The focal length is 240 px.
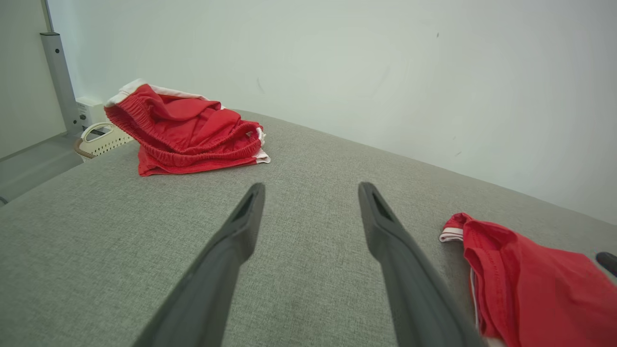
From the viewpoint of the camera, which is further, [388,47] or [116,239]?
[388,47]

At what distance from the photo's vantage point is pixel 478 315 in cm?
17.8

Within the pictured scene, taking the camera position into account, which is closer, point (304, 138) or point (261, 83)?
point (304, 138)

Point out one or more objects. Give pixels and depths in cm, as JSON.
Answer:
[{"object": "crumpled red-and-white shorts", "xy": [188, 130], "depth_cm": 29.1}]

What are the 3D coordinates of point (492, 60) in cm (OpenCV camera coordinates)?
(40.8, -23.3, 50.7)

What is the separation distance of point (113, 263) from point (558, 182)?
0.898m

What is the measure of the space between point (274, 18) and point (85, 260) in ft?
1.888

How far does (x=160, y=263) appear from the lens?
182mm

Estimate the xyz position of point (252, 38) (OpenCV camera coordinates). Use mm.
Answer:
(-134, -314, 580)

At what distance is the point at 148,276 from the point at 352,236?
0.573 ft

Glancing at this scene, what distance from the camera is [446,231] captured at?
254mm

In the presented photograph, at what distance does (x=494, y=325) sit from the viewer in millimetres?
165

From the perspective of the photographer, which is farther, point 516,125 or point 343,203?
point 516,125

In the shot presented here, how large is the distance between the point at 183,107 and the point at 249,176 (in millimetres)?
133

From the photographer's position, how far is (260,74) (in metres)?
0.612

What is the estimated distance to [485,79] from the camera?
1.722ft

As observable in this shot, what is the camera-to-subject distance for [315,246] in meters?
0.218

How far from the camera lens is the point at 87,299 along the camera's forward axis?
0.155 metres
